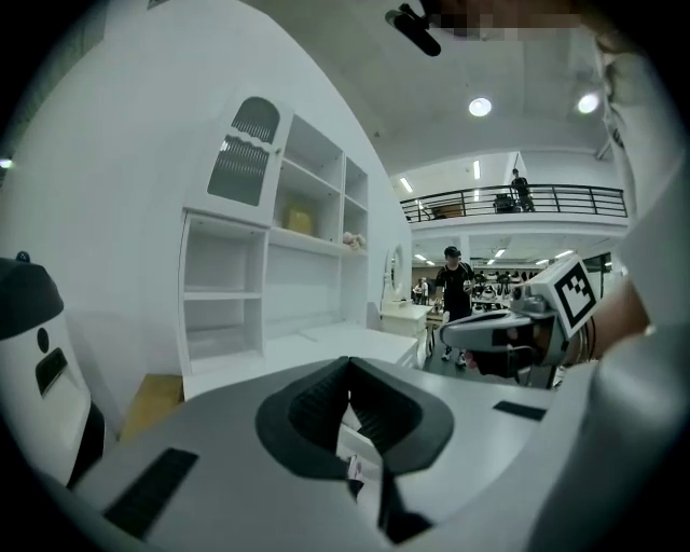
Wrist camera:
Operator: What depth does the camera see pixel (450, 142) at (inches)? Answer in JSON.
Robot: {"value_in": 121.8}
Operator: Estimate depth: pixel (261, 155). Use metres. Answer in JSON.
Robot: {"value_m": 0.477}
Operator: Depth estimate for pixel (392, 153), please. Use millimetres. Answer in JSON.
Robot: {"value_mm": 3855}
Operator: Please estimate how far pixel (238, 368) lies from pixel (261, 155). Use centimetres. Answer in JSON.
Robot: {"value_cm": 75.9}
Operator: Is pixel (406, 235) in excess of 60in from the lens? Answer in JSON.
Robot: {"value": true}
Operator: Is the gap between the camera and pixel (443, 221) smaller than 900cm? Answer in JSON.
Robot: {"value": true}
